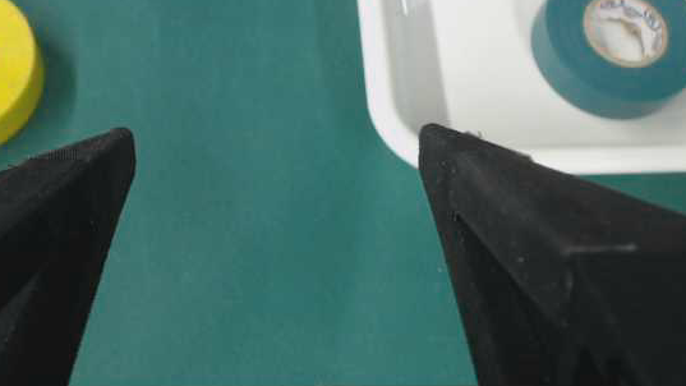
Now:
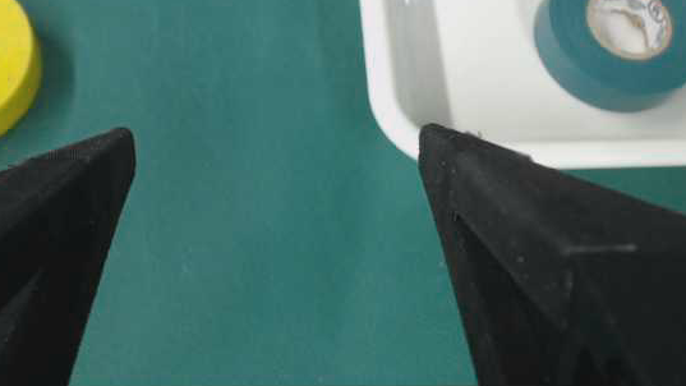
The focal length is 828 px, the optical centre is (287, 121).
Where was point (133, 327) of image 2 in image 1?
[133, 334]
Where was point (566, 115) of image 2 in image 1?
[564, 123]
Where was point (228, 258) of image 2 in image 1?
[228, 266]
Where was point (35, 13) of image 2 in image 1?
[37, 23]
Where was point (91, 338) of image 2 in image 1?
[91, 345]
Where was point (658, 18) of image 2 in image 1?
[654, 26]
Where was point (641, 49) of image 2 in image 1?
[638, 56]
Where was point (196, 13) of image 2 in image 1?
[196, 22]
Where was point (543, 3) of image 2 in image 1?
[540, 13]
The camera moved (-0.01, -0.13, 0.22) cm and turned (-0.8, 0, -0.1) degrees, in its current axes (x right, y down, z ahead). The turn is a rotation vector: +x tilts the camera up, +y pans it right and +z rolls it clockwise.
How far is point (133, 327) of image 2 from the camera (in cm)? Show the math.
Same point in image 1: (133, 334)
Lens distortion: small
Without the rotation = (133, 334) rotated by (0.8, 0, 0.1) degrees = (133, 321)
Parallax in y = 321 - 327 = -6 px, too small to triangulate
Estimated depth ~ 30.4 cm
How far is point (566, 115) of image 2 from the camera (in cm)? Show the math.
Same point in image 1: (564, 123)
Lens distortion: small
Without the rotation = (564, 123) rotated by (0.8, 0, 0.1) degrees = (564, 112)
Parallax in y = 112 - 115 = -3 px, too small to triangulate
Estimated depth ~ 35.1 cm
